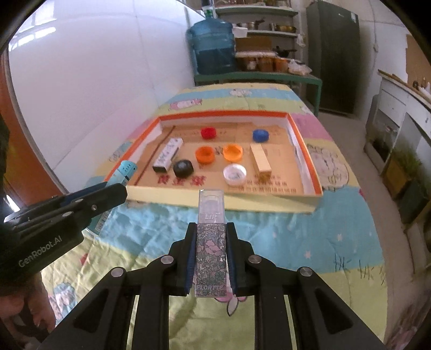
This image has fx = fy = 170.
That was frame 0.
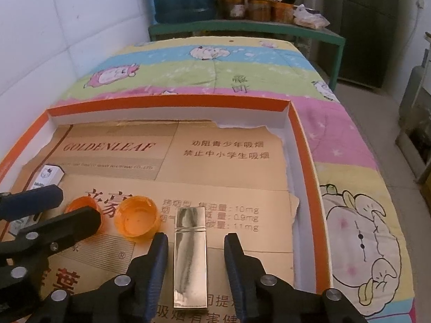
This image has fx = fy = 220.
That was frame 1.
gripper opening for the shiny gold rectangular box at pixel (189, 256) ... 0.017 meters
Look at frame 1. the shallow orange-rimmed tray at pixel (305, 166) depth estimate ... 0.139 meters
